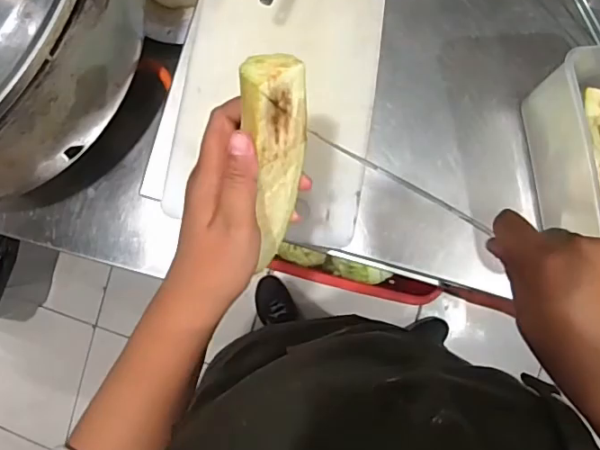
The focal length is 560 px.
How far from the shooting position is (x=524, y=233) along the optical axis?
0.933 ft

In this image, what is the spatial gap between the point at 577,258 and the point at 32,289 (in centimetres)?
139.3

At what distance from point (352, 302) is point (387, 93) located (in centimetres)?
85.1

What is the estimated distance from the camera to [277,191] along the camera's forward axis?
1.131 ft

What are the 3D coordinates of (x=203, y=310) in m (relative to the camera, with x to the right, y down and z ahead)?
(-0.056, 0.050, 0.320)

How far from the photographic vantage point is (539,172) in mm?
554

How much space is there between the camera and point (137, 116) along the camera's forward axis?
80.3 cm

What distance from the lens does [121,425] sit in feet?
1.084

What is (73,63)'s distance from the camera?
0.487 meters

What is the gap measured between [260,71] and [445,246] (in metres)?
0.335

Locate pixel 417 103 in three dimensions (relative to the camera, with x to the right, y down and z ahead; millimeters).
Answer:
(128, -129, 579)

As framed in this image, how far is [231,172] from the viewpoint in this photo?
0.306m

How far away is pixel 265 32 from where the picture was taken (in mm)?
575

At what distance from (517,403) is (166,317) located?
0.207m

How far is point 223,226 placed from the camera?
30.2cm

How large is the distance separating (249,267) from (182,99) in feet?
1.049

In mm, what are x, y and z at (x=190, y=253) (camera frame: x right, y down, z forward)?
(-62, 16, 311)
